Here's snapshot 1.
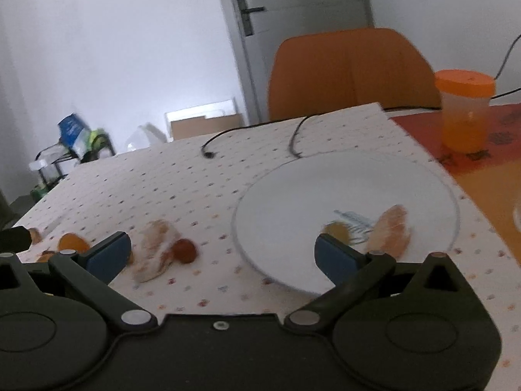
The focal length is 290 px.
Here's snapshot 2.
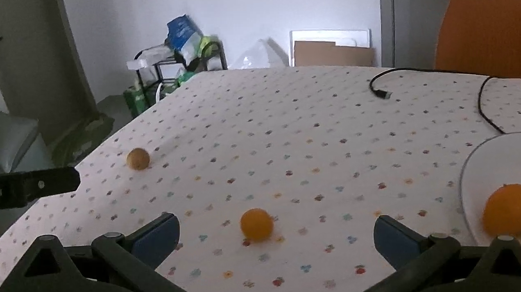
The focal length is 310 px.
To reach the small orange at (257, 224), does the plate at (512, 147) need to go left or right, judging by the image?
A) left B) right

A

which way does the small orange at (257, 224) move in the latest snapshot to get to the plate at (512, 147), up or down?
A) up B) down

A

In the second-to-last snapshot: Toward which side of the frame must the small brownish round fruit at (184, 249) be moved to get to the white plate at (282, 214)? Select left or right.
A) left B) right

B

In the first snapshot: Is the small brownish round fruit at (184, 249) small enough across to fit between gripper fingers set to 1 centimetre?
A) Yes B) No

B

